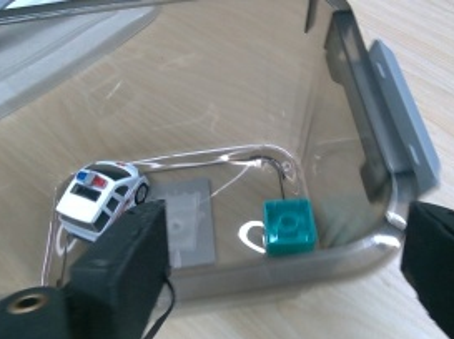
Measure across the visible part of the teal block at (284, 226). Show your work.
Actual size ≈ 3.3 cm
Endpoints: (263, 229), (314, 223)
Apparent size = sqrt((314 - 263)^2 + (229 - 223)^2) = 51 px
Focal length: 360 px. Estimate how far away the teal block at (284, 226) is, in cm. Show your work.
Depth = focal length * actual size / apparent size = 360 * 3.3 / 51 = 23.3 cm
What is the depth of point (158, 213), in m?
0.09
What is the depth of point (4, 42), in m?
0.20
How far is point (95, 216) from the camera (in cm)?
23.4
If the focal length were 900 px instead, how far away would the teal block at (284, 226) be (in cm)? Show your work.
Depth = focal length * actual size / apparent size = 900 * 3.3 / 51 = 58.2 cm
